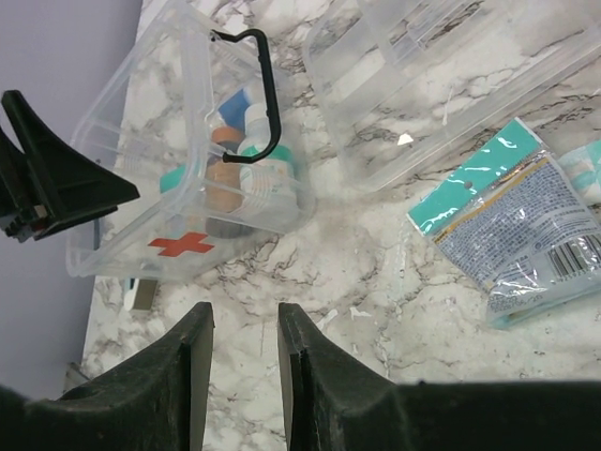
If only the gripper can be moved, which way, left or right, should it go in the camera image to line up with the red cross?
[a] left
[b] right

a

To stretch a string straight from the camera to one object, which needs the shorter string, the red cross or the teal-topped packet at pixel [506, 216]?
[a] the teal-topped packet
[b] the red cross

a

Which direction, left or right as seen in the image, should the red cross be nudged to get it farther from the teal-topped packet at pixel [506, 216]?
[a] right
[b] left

b

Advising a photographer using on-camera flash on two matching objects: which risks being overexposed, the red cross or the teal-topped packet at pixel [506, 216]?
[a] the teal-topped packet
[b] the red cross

a

